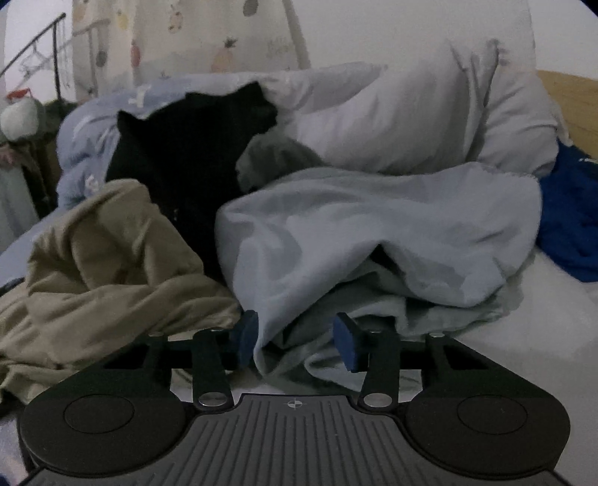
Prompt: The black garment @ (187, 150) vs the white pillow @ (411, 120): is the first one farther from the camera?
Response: no

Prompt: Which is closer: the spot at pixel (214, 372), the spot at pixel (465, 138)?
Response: For the spot at pixel (214, 372) versus the spot at pixel (465, 138), closer to the camera is the spot at pixel (214, 372).

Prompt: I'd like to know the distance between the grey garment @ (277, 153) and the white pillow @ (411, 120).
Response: Between the grey garment @ (277, 153) and the white pillow @ (411, 120), the distance is 10.2 inches.

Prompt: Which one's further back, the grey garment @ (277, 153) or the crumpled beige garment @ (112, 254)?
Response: Of the grey garment @ (277, 153) and the crumpled beige garment @ (112, 254), the one farther from the camera is the grey garment.

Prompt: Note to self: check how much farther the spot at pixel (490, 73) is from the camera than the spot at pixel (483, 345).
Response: The spot at pixel (490, 73) is more remote from the camera than the spot at pixel (483, 345) by 7.4 inches.

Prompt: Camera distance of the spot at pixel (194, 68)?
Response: The distance between the lens and the spot at pixel (194, 68) is 35.5 inches.

